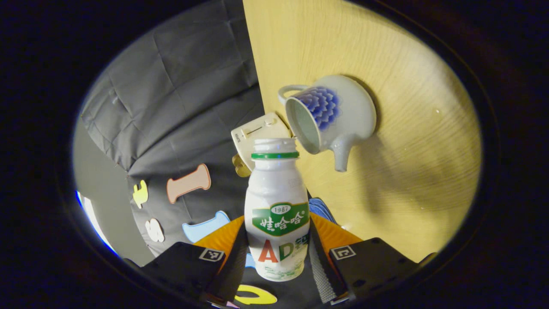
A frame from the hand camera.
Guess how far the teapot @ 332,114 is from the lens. about 107 millimeters
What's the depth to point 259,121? about 406 millimeters
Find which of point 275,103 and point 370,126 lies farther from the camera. point 275,103
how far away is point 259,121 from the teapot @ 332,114 about 325 millimeters
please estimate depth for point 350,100 about 102 millimeters
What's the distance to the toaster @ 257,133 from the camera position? about 382 millimeters
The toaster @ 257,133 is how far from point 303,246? about 337 millimeters
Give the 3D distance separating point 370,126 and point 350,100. about 37 millimeters
